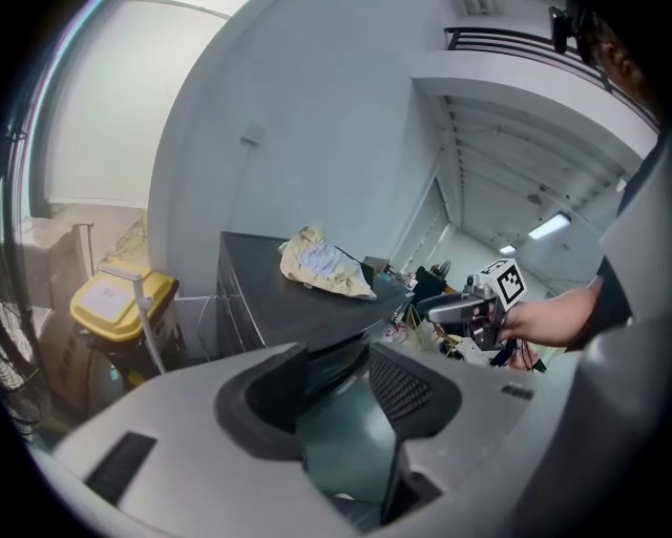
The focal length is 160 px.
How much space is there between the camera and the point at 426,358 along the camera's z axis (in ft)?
0.243

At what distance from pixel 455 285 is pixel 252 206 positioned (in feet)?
18.791

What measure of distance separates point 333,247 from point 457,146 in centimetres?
264.0

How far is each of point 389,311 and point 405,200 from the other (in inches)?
64.39

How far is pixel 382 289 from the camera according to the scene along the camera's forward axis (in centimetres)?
60.6

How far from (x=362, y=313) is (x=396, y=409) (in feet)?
1.080

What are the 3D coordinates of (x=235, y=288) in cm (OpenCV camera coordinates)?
(-21.5, 4.4, 30.2)

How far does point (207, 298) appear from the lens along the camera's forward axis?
59.5 cm

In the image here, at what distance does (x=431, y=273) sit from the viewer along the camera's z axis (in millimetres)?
2651

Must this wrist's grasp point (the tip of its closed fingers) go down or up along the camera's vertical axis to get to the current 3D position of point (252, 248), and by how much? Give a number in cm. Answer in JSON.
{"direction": "up", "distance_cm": 11.4}

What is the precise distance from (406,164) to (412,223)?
0.905 metres

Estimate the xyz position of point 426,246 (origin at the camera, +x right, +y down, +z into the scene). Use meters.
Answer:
(2.496, -0.590, 4.004)

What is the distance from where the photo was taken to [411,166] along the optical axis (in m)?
1.377

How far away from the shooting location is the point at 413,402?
0.061m

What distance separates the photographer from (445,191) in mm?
2665

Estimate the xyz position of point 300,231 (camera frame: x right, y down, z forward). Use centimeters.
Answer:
(-16.2, -16.3, 69.3)

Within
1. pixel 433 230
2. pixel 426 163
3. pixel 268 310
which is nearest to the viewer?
pixel 268 310

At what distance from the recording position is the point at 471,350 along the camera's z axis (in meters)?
2.725

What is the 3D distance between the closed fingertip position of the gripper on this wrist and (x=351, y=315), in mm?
267

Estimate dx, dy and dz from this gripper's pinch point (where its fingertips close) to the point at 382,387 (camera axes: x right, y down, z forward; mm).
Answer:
(22, 26, -22)

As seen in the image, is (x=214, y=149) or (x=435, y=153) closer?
(x=214, y=149)

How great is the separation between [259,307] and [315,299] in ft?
0.437

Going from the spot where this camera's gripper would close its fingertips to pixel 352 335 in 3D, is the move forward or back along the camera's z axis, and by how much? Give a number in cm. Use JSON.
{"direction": "forward", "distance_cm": 19.7}

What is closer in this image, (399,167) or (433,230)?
(399,167)

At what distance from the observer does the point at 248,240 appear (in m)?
0.499

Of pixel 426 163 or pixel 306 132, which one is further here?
pixel 426 163

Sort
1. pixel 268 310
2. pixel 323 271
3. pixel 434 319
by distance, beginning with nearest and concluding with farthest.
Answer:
pixel 434 319
pixel 268 310
pixel 323 271
